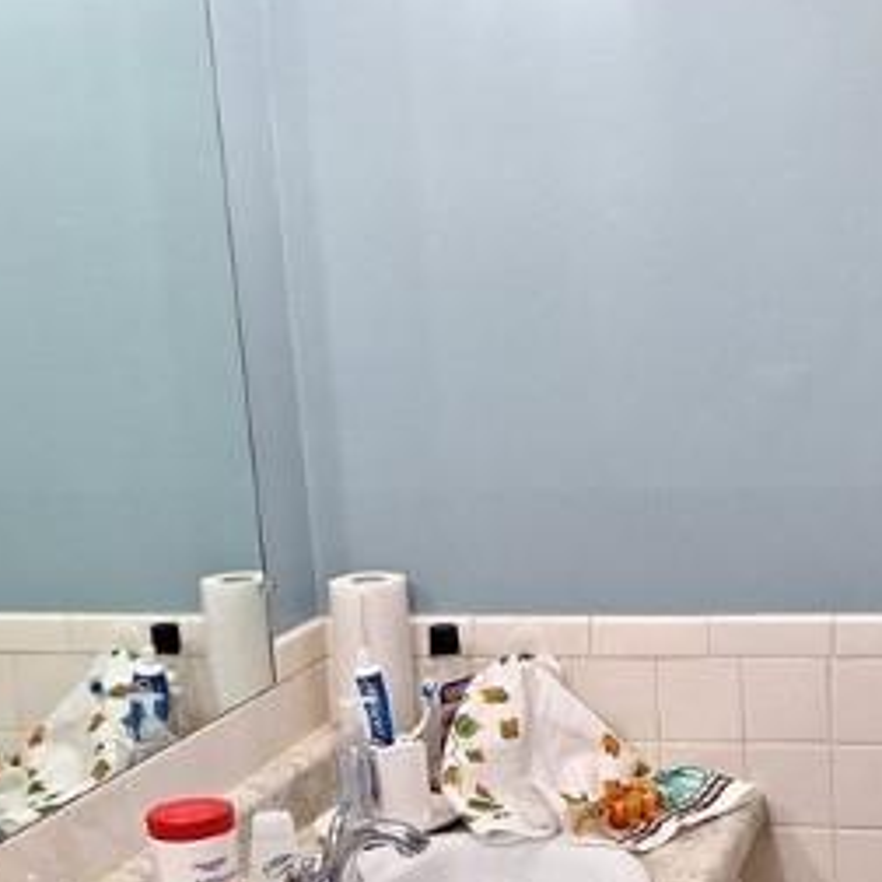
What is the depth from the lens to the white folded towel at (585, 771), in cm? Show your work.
Edges: (470, 676), (706, 824)
Physical span across the view ≈ 34.4 cm
Span in the image = √((706 − 470)² + (824 − 676)²) = 279 px
Focal length ≈ 1840 px
Depth = focal length × physical span / span in the image = 1840 × 34.4 / 279 = 226.9 cm
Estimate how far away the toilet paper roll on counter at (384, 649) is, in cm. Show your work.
Edges: (393, 571), (398, 733)
Physical span across the view ≈ 20.5 cm
Span in the image = √((398 − 393)² + (733 − 571)²) = 162 px
Depth = focal length × physical span / span in the image = 1840 × 20.5 / 162 = 232.8 cm
